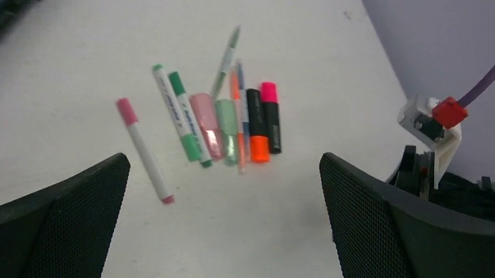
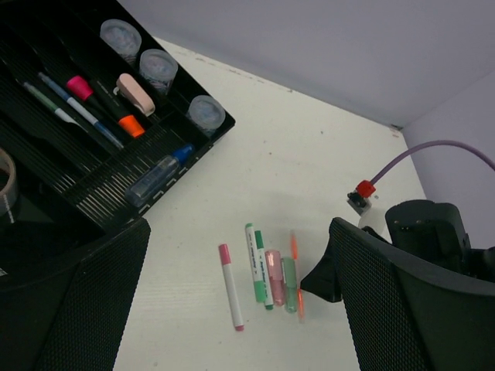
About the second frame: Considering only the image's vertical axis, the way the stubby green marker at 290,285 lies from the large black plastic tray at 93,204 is down.
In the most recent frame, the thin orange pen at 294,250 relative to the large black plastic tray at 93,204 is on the right.
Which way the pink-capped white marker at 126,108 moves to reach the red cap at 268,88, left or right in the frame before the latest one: right.
